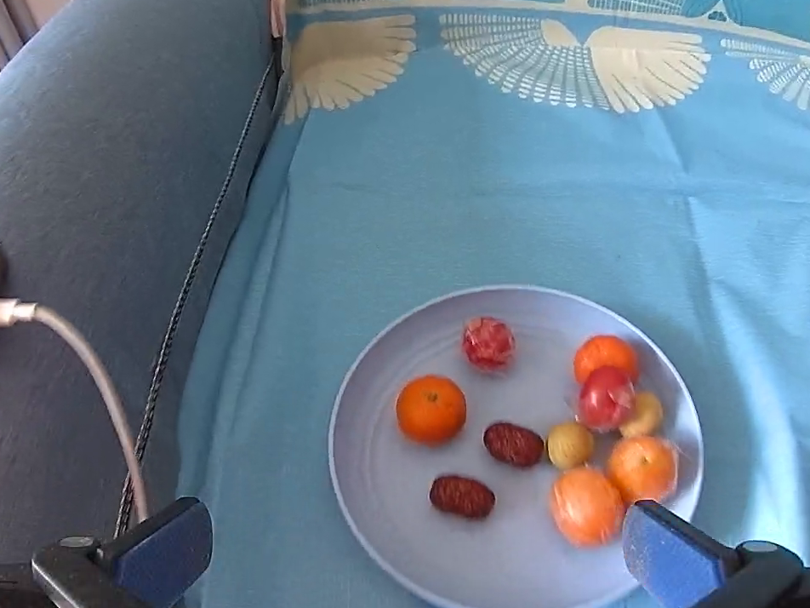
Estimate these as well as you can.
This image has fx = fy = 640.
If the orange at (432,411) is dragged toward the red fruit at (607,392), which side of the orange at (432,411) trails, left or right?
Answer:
Left.
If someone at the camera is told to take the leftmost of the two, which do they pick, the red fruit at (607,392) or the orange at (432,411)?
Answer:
The orange.
